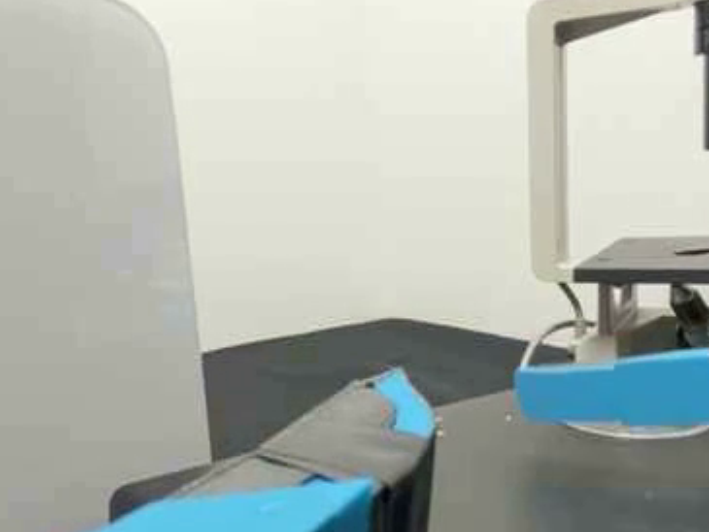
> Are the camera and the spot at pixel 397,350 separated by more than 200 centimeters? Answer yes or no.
no
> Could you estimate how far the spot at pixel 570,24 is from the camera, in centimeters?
64.2 centimeters
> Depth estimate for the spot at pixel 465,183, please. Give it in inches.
48.4 inches
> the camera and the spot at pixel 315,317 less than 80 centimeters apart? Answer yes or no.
no
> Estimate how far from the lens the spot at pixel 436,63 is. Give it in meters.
1.240 meters
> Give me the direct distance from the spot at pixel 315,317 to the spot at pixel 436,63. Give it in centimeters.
40.7 centimeters
